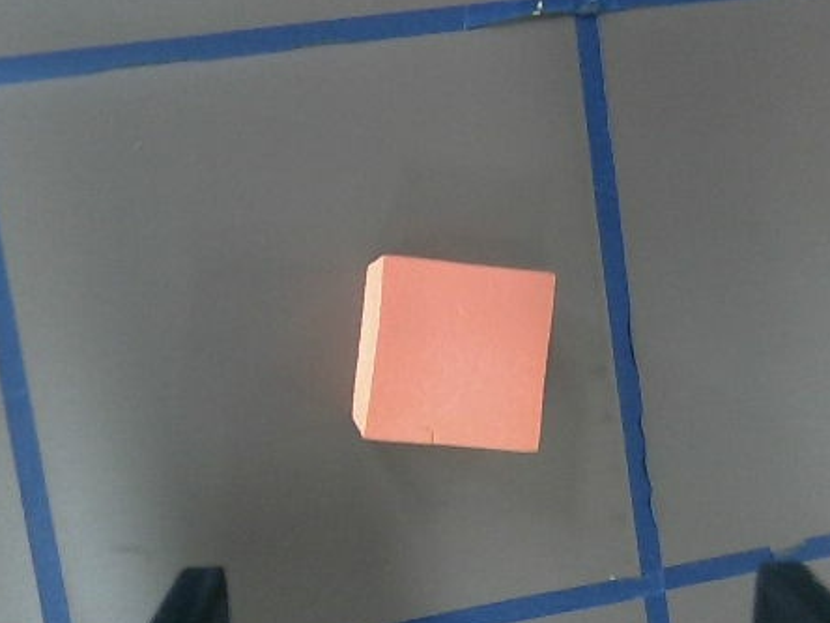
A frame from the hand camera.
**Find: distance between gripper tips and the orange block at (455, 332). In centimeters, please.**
14.2 centimeters

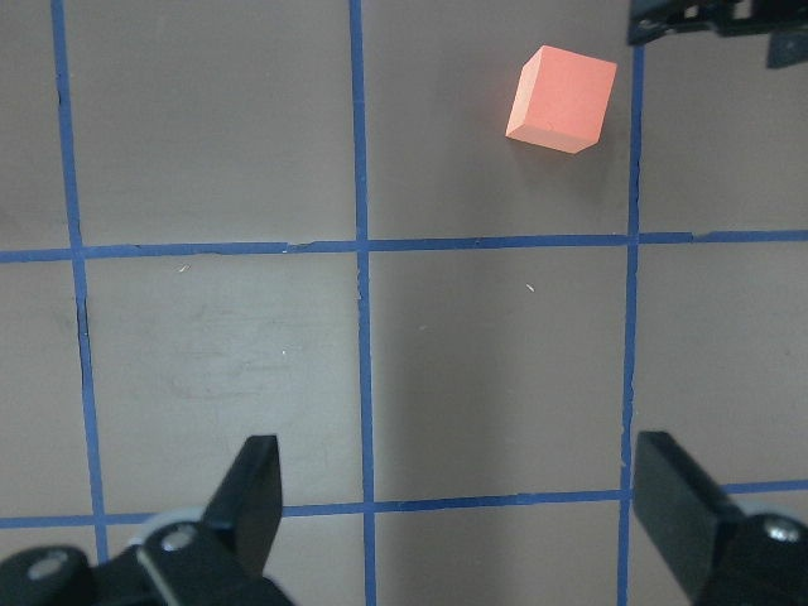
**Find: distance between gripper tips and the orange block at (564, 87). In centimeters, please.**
36.2 centimeters

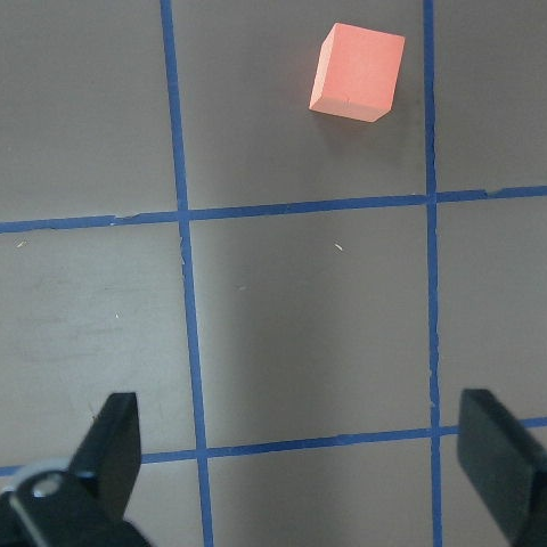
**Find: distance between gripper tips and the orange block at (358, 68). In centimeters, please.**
35.2 centimeters

